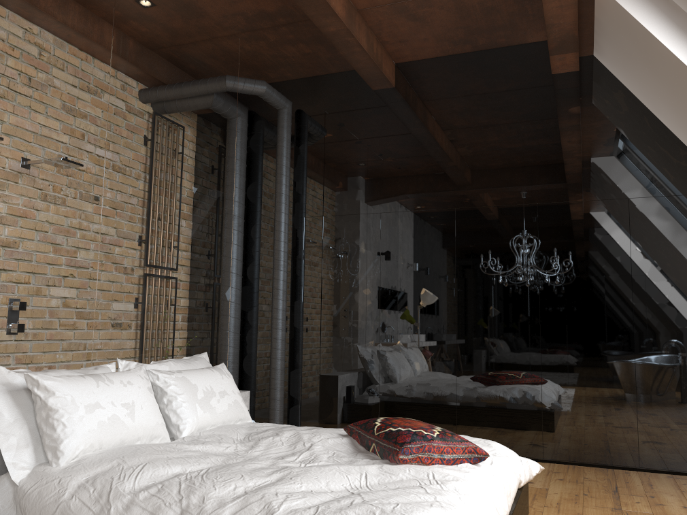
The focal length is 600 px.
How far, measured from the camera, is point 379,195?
536 cm

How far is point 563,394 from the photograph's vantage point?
15.1 ft

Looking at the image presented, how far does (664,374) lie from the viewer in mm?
4376

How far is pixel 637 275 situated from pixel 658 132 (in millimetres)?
1099

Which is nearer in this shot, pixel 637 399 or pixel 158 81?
pixel 158 81

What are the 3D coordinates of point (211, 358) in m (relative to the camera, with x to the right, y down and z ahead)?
(-0.99, 0.75, 4.51)

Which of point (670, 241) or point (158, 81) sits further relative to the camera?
point (670, 241)

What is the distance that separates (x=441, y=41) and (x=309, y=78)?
1368 millimetres

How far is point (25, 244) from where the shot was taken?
303 centimetres

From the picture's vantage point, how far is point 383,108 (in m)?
5.44

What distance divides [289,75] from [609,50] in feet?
9.16

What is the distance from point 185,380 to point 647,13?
3502 mm

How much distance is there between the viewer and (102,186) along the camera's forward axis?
11.6ft

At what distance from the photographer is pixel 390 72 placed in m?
5.30

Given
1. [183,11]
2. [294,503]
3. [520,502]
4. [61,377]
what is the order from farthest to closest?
1. [183,11]
2. [520,502]
3. [61,377]
4. [294,503]

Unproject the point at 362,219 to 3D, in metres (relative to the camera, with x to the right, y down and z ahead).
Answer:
(0.17, -0.34, 5.39)

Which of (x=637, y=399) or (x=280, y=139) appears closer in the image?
(x=637, y=399)

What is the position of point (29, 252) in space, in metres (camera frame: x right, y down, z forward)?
(-1.59, -0.02, 3.06)

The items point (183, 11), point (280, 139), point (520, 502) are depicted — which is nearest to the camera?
point (520, 502)

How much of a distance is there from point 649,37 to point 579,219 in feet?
4.78

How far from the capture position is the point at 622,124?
467 cm

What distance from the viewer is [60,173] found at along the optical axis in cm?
325

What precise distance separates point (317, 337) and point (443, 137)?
207 centimetres
